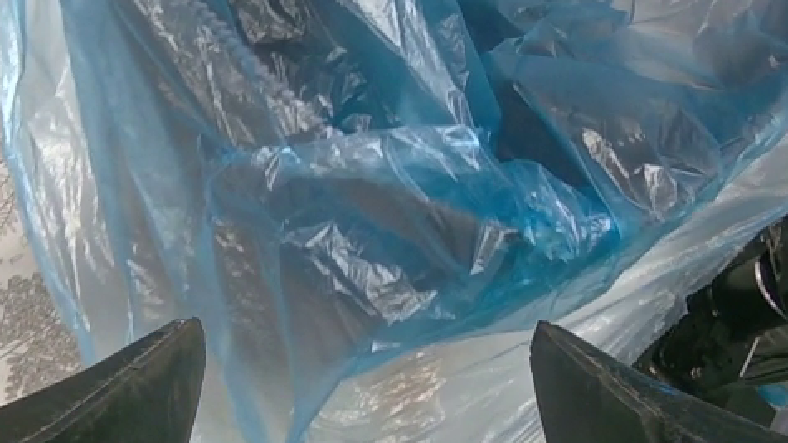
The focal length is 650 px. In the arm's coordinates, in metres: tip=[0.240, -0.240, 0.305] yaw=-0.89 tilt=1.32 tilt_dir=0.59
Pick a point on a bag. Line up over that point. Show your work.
Bag: at (322, 78)
Spot straight below the gripper: (363, 340)
Gap right in the image: about -0.018 m
Gap up in the image: about 0.054 m
Image right, in the arm's axes = (cos(yaw), sin(yaw)) = (cos(-0.89), sin(-0.89)) = (0.629, -0.777)
Image up, in the arm's axes = (-sin(yaw), cos(yaw)) = (0.777, 0.629)
Move = gap right * image right + gap up * image up = -0.018 * (0.629, -0.777) + 0.054 * (0.777, 0.629) = (0.031, 0.048) m
Target = tip + move = (0.240, -0.240) + (0.031, 0.048) = (0.271, -0.192) m
Distance to move = sqrt(0.031^2 + 0.048^2) = 0.057 m
Lined up before the move (within 0.02 m)? 0.057 >= 0.02, so no
